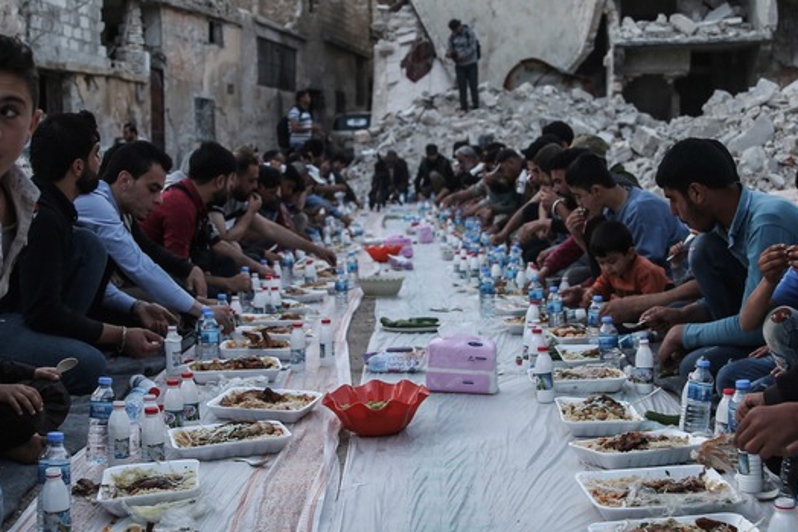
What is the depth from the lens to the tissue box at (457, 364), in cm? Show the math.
Opposite edges: (426, 364), (497, 364)
True size across the line of sight ≈ 33.7 cm
Size in the image = 497 - 426 = 71 px
Focal length ≈ 1090 px
Depth = focal length × true size / size in the image = 1090 × 33.7 / 71 = 517.4 cm
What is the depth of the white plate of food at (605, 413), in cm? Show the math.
Opposite edges: (562, 422), (642, 416)
True size across the line of sight ≈ 32.6 cm
Size in the image = √((642 - 562)² + (422 - 416)²) = 80 px
Depth = focal length × true size / size in the image = 1090 × 32.6 / 80 = 444.2 cm
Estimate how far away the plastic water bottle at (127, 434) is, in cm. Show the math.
Opposite edges: (125, 399), (127, 462)
True size across the line of sight ≈ 25.1 cm
Size in the image = √((127 - 125)² + (462 - 399)²) = 63 px
Depth = focal length × true size / size in the image = 1090 × 25.1 / 63 = 434.3 cm
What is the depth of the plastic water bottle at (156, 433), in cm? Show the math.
Opposite edges: (155, 398), (155, 460)
True size across the line of sight ≈ 24.4 cm
Size in the image = 460 - 398 = 62 px
Depth = focal length × true size / size in the image = 1090 × 24.4 / 62 = 429.0 cm
